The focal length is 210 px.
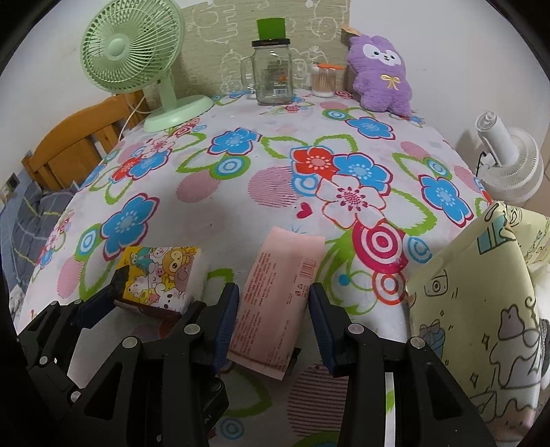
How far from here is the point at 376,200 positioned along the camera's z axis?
0.19 meters

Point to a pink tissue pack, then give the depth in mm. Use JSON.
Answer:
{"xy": [277, 299], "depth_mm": 116}

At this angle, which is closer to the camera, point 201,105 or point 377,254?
point 377,254

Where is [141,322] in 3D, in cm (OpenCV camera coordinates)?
(-10.2, 6.7, 13.2)

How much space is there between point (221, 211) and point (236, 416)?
0.17 m

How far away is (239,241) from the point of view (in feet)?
0.56

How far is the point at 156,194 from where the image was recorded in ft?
0.72

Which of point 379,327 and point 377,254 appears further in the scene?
point 377,254

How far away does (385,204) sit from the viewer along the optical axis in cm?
18.5

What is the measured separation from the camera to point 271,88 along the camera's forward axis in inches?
12.95

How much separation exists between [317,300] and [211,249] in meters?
0.10

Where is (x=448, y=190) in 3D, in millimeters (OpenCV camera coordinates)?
(219, -57, 195)

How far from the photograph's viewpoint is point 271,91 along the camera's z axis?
1.092 ft

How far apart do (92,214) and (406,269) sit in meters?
0.38

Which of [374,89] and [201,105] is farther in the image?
[201,105]

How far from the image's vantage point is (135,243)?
0.18 metres

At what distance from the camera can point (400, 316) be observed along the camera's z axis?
0.401 feet

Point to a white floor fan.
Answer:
(509, 162)

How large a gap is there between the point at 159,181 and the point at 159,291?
6.70 inches

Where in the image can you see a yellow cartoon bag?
(474, 309)
